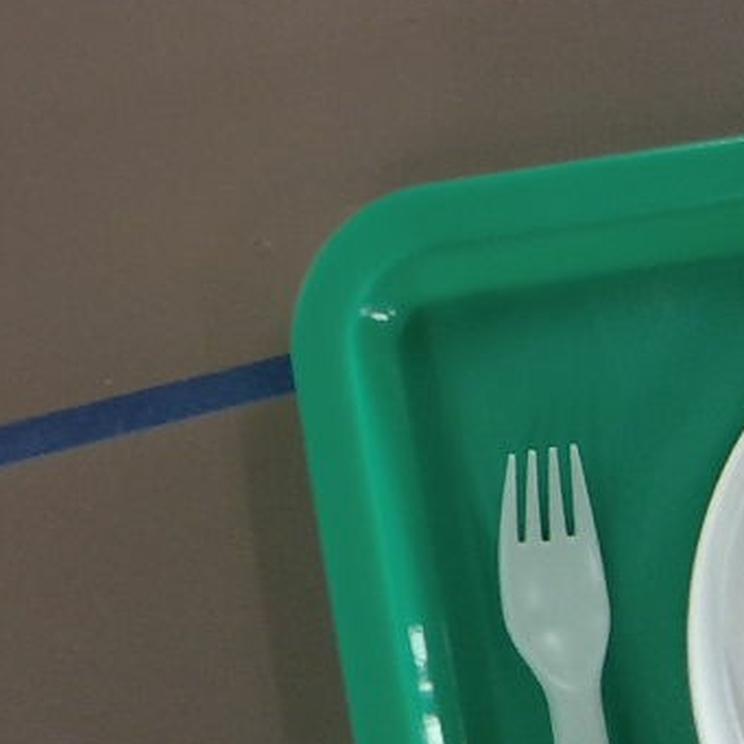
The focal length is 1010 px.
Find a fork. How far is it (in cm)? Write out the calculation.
Pixel: (555, 603)
Endpoints: (507, 621), (608, 604)
Apparent size = √((608 − 507)² + (621 − 604)²) = 102 px
Actual size ≈ 2.5 cm
Distance = focal length × actual size / apparent size = 1010 × 2.5 / 102 = 24.8 cm
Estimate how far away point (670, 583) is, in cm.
25.5
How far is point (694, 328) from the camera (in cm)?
26.0
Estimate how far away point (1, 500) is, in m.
0.273
